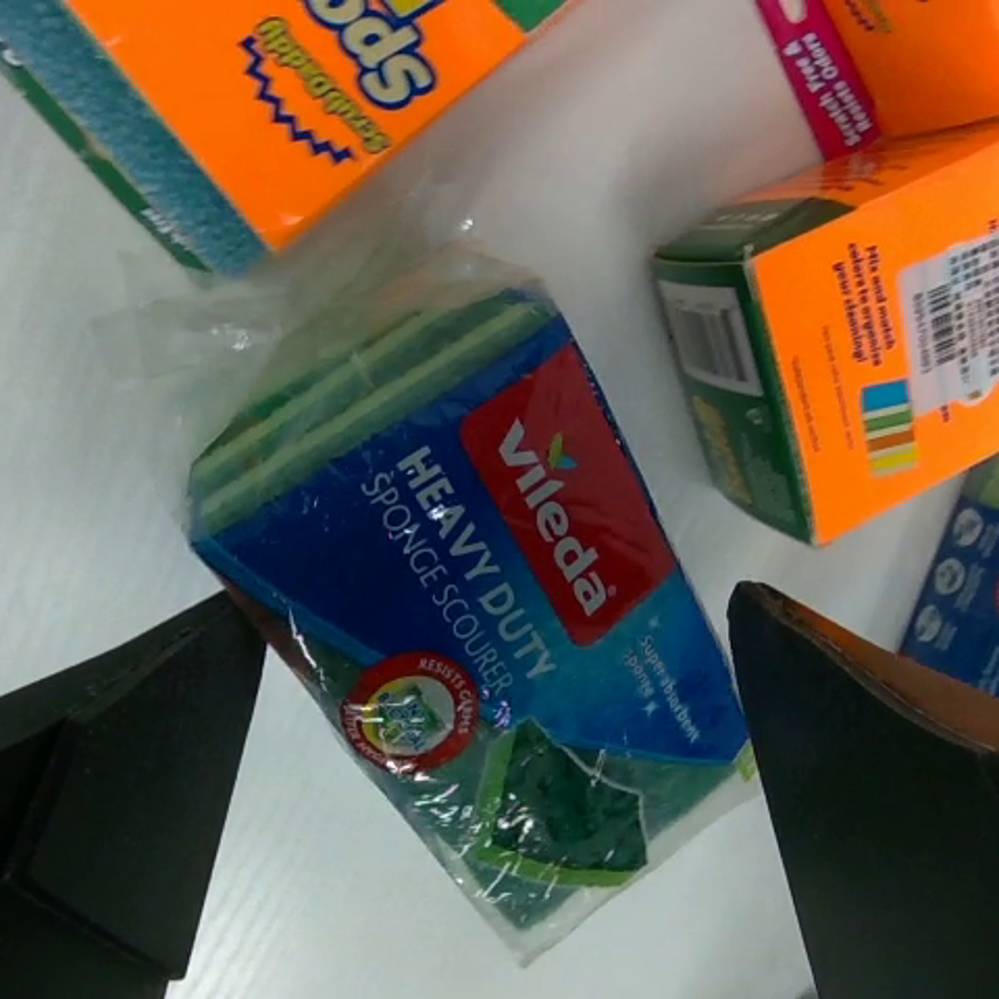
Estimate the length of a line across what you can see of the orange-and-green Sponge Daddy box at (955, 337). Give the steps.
True size ≈ 7.9 cm
Edges: (882, 142), (998, 450)
Size in pixels = √((998 − 882)² + (450 − 142)²) = 329 px
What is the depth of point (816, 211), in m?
0.169
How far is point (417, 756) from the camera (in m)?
0.145
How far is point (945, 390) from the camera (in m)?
0.182
